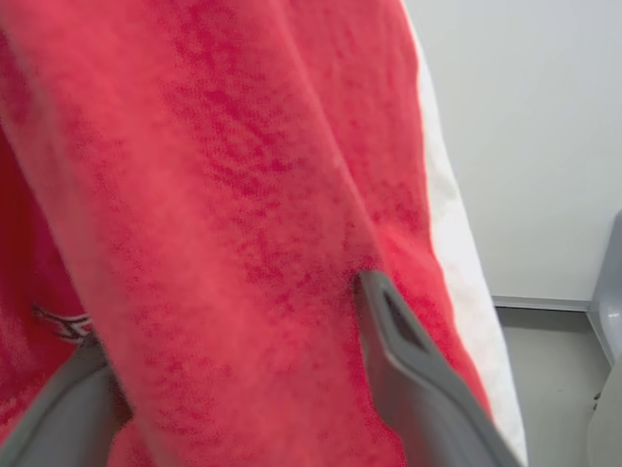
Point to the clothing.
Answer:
[228,152]

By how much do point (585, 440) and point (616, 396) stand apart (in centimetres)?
23.7

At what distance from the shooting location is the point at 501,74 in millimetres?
608

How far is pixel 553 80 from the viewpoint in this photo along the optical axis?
60.2 cm

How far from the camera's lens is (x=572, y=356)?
0.77 meters

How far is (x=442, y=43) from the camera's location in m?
0.60

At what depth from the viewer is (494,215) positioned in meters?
0.71

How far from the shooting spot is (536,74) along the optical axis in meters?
0.60

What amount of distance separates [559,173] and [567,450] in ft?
1.17

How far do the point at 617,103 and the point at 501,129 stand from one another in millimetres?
128

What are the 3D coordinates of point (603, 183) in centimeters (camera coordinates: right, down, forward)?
(37.4, -6.3, 65.8)

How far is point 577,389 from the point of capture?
2.344ft

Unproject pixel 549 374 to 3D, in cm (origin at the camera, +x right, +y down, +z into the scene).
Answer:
(35.3, 21.1, 74.2)

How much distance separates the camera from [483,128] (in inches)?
25.44
